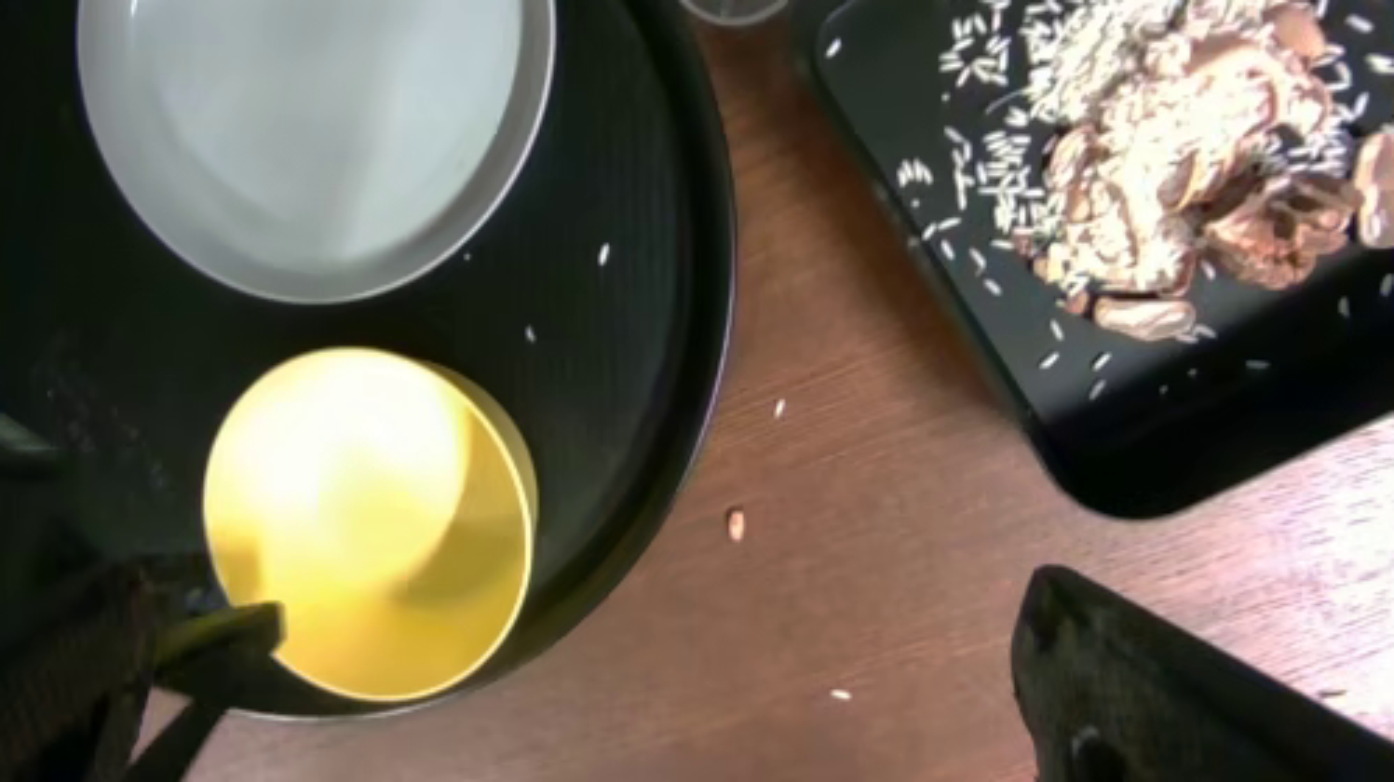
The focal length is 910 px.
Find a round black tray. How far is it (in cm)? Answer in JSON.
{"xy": [48, 322], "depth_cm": 37.8}
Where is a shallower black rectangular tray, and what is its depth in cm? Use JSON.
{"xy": [1160, 420], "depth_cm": 28.1}
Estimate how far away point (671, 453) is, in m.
0.31
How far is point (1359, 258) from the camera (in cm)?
26.4
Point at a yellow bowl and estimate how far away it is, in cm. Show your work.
Position in the image: (372, 478)
Edge pixels: (370, 350), (370, 699)
Size in the image = 699 − 350 = 349 px
Real size ≈ 11.9 cm
Distance from the camera = focal length × real size / size in the image = 910 × 11.9 / 349 = 31.0 cm
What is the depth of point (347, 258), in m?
0.34
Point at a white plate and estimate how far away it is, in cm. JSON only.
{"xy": [317, 4], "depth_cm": 33.2}
